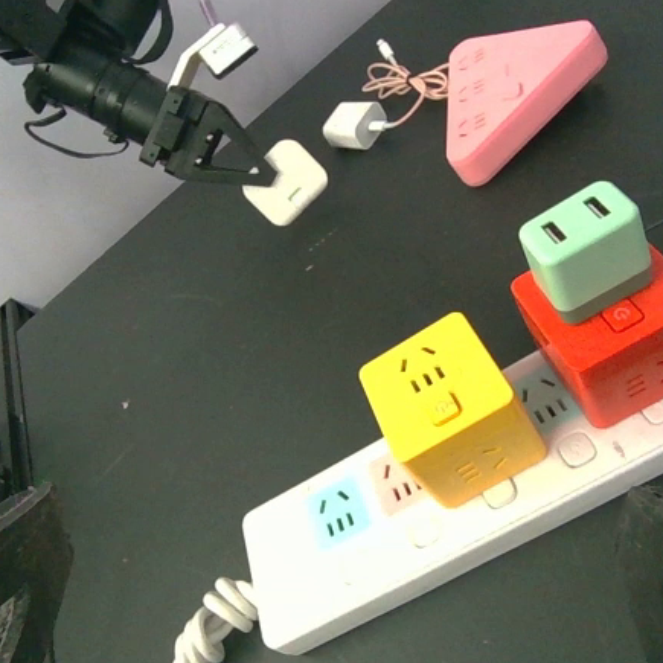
Cutting a strip off one side of this photo to lose the yellow cube plug at (451, 418) but keep the small white adapter at (299, 182), which side should I cut, left or right? right
If fog creeps into the image from the top edge, which of the yellow cube plug at (451, 418) or the small white adapter at (299, 182) is swallowed first? the small white adapter
If this photo were rotated 90 degrees counterclockwise, would the small white adapter at (299, 182) be above or below the yellow cube plug at (451, 418)? below
